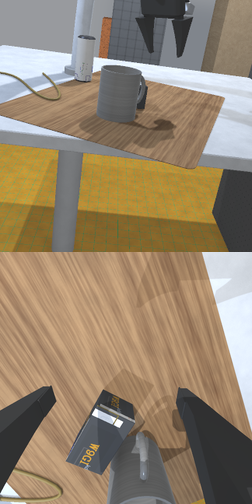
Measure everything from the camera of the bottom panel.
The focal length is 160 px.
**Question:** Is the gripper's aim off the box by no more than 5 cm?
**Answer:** nope

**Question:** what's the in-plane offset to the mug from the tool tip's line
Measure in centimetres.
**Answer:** right 0.7 cm and down 14.3 cm

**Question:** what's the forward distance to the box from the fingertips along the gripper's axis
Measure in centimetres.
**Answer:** 4.8 cm

